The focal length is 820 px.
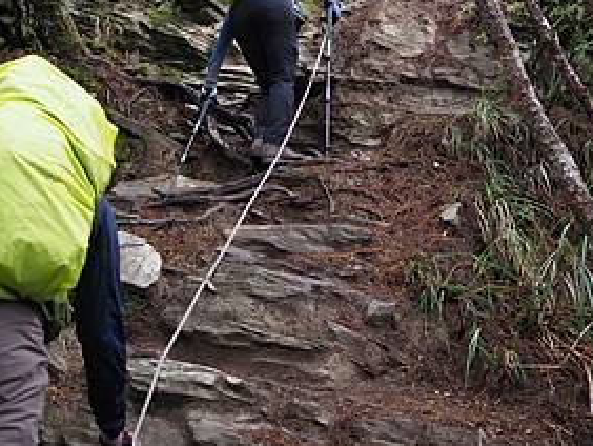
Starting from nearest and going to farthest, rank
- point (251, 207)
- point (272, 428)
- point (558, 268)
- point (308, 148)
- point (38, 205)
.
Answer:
point (38, 205), point (272, 428), point (558, 268), point (251, 207), point (308, 148)

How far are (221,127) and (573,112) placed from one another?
3052mm

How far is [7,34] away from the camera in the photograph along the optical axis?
7.01m

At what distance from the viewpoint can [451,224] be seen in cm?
556

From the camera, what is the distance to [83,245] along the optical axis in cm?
262

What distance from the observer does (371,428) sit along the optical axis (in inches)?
159

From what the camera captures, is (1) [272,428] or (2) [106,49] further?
(2) [106,49]

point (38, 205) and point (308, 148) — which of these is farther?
point (308, 148)

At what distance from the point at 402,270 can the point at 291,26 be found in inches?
102

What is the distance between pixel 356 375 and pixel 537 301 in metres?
1.12

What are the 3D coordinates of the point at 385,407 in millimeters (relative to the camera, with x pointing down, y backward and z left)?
(929, -4179, -454)

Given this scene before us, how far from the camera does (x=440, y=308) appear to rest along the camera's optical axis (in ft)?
15.5

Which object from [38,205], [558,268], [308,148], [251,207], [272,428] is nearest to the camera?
[38,205]

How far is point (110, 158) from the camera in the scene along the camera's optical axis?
115 inches

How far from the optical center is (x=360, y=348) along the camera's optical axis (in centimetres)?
460

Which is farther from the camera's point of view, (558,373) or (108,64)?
(108,64)

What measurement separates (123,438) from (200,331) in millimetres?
1277

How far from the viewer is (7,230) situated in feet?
8.01

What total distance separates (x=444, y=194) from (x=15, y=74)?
3.73 metres

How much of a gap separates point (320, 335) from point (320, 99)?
353 centimetres

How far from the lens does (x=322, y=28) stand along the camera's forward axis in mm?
8849

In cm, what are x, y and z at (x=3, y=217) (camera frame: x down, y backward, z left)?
(-2, -244, 87)

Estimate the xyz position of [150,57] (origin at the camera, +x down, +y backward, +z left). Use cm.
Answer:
(-161, -794, 142)
